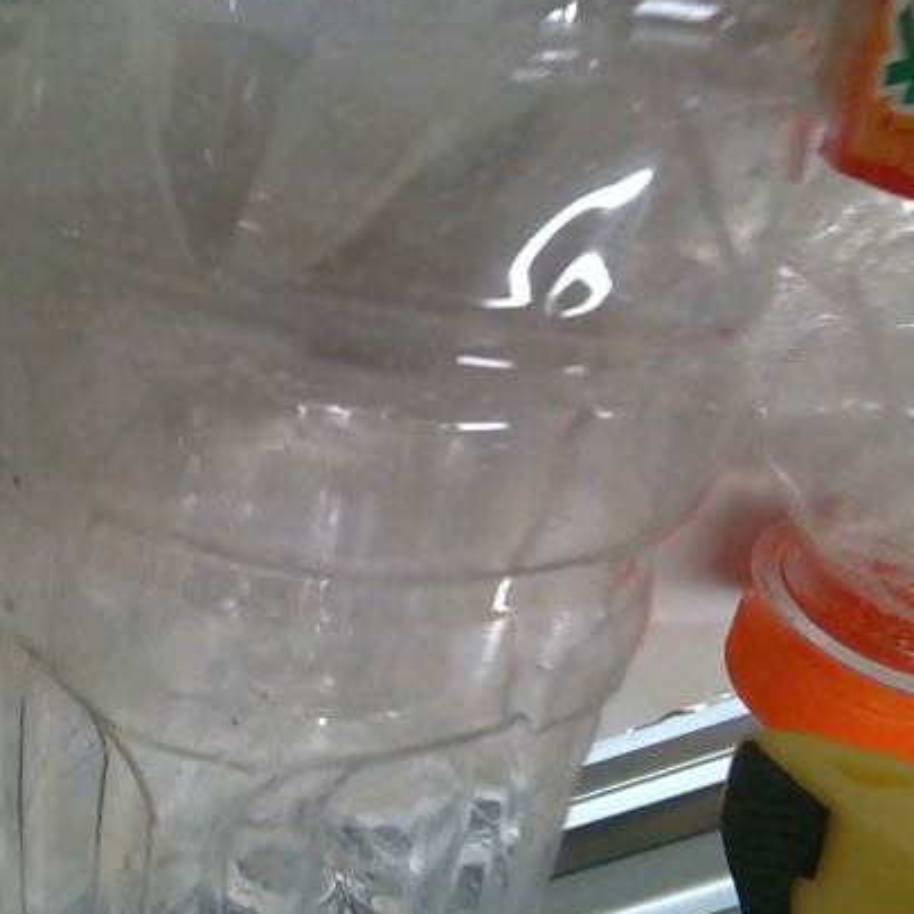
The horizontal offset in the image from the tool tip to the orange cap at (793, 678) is 0.06 metres right.
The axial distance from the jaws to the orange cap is 0.02 metres.
